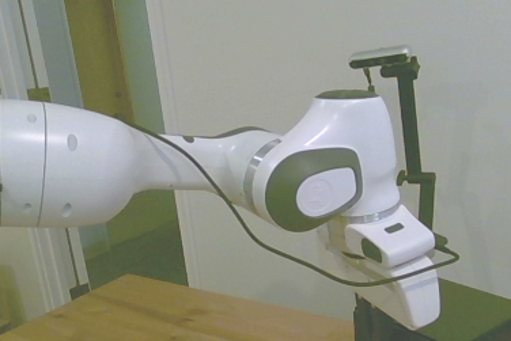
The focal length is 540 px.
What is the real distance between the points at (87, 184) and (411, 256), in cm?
33.5
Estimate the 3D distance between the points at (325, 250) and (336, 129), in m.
0.220
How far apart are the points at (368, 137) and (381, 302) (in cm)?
19.6
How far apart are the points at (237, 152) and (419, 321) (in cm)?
26.5
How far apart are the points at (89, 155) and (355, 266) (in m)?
0.369
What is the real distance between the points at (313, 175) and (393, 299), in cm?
18.1
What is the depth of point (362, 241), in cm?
58.2
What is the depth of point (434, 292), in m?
0.564
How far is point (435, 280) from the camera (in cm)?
56.3
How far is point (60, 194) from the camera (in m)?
0.429
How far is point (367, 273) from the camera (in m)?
0.630
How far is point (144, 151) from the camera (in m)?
0.546
